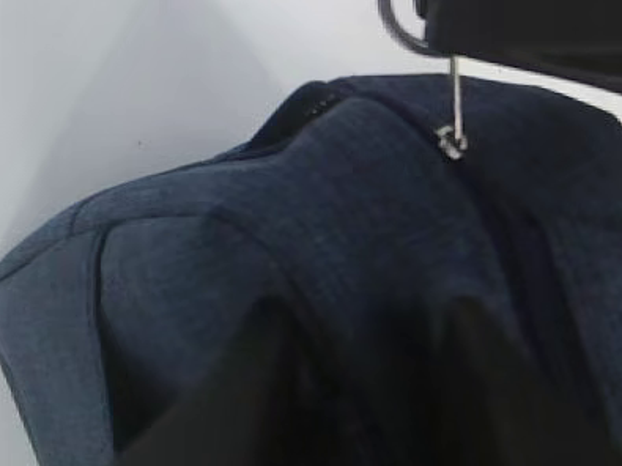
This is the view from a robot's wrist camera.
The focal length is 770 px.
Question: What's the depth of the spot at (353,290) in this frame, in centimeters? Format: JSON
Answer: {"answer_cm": 10.4}

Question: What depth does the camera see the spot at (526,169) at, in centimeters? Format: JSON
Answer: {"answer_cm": 11.9}

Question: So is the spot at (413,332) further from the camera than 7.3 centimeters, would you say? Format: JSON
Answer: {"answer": true}

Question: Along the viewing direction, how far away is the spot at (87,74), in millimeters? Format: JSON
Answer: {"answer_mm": 277}

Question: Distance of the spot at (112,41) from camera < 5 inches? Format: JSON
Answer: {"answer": false}

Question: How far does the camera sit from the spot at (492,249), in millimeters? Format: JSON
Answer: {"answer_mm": 111}

